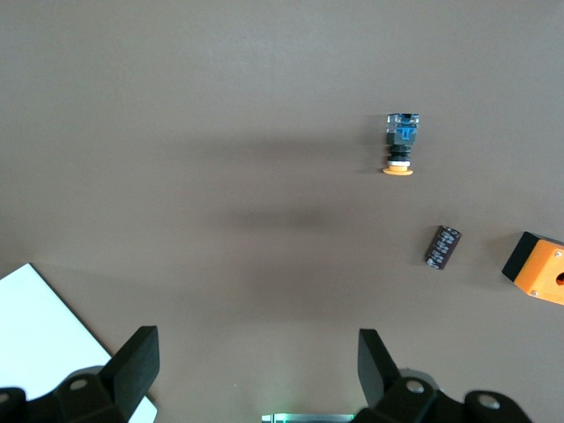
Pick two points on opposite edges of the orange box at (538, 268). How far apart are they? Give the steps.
True span ≈ 8.4 cm
Edge pixels: (530, 296), (547, 239)
Span in pixels = √((547 - 530)² + (296 - 239)²) = 59 px
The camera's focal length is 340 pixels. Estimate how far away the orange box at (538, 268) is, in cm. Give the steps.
Distance from the camera = focal length × true span / span in pixels = 340 × 8.4 / 59 = 48.4 cm
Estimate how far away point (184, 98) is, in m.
0.453
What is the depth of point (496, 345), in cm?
59.0
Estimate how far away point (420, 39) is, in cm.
42.8
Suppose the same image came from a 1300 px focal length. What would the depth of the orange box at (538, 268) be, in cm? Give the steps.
Distance from the camera = focal length × true span / span in pixels = 1300 × 8.4 / 59 = 185.1 cm
